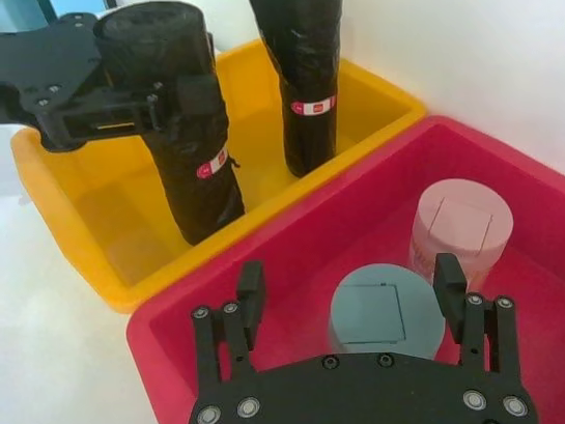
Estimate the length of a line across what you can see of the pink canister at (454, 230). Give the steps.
Real size ≈ 4.7 cm
Endpoints: (414, 223), (507, 241)
Apparent size = sqrt((507 - 414)^2 + (241 - 223)^2) = 95 px
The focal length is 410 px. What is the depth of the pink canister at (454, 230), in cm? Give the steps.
Depth = focal length * real size / apparent size = 410 * 4.7 / 95 = 20.3 cm
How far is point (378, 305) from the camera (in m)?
0.176
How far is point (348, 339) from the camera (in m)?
0.165
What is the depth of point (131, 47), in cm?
17.1
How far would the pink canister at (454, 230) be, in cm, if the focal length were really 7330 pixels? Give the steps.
Depth = focal length * real size / apparent size = 7330 * 4.7 / 95 = 362.6 cm
